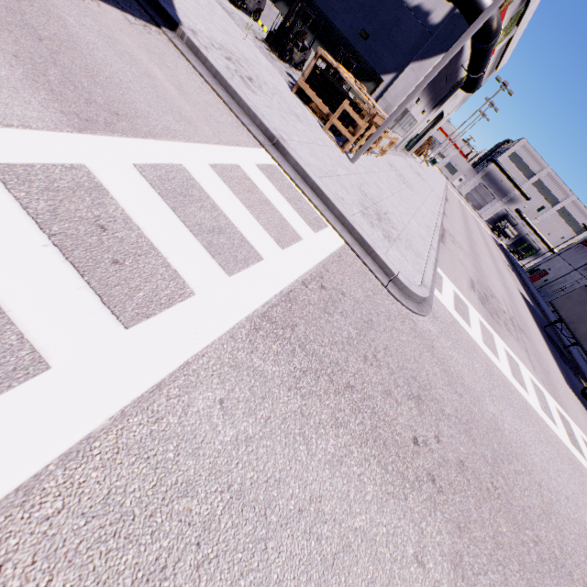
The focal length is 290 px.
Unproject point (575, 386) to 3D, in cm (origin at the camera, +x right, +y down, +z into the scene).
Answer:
(1586, 523, 1650)

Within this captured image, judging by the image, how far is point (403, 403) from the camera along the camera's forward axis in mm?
4535

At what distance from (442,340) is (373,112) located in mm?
7929

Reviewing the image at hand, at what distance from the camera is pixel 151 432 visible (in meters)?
2.19

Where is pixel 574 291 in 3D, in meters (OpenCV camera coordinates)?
(23.44, -0.19, 24.47)

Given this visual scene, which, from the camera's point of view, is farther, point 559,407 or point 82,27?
point 559,407

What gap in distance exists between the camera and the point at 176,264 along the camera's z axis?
10.6ft

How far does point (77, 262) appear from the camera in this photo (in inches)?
100

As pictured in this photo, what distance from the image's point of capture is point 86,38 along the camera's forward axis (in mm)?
4613

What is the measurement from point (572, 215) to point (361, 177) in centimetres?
8022

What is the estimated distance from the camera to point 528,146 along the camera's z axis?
63.0m

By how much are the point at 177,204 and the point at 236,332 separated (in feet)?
6.22

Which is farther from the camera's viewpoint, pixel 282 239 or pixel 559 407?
pixel 559 407

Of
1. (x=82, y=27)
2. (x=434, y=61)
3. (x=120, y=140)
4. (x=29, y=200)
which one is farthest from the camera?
(x=434, y=61)

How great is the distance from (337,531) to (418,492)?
1534 mm

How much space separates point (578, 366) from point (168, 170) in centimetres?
2979

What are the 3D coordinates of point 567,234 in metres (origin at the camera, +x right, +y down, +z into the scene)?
(61.04, -13.19, 65.44)

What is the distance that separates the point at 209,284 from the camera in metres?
3.37

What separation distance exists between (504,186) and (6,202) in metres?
85.6

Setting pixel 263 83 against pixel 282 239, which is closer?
pixel 282 239

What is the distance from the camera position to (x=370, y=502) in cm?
309

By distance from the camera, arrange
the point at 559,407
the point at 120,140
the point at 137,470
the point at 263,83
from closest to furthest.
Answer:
the point at 137,470
the point at 120,140
the point at 263,83
the point at 559,407

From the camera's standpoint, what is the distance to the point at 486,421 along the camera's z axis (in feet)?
20.1
